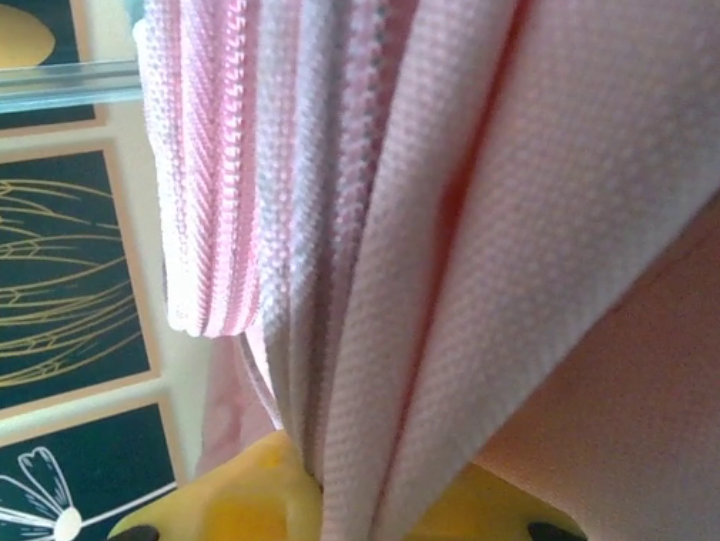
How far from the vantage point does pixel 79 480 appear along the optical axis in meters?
0.68

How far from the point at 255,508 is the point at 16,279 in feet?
2.43

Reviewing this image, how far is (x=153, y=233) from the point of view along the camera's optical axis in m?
0.75

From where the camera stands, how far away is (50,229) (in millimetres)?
705

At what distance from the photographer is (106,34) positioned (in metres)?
0.67

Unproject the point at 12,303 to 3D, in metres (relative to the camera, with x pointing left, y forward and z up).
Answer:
(0.436, 0.678, -0.041)

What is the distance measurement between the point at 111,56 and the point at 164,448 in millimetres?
521

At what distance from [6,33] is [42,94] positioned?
104 mm

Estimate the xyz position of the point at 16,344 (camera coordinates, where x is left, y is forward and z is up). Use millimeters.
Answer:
(428, 675, -93)

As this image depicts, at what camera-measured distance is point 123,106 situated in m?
0.76

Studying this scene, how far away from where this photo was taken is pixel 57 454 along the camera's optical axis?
67.6cm

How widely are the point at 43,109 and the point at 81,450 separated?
17.61 inches

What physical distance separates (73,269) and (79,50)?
278 millimetres

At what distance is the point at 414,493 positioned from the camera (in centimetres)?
6.6

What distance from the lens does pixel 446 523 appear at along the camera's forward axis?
7.2 centimetres

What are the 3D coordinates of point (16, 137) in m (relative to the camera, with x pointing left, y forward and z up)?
(0.449, 0.702, 0.173)

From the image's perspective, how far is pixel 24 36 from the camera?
2.044 ft

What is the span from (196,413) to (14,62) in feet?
1.65
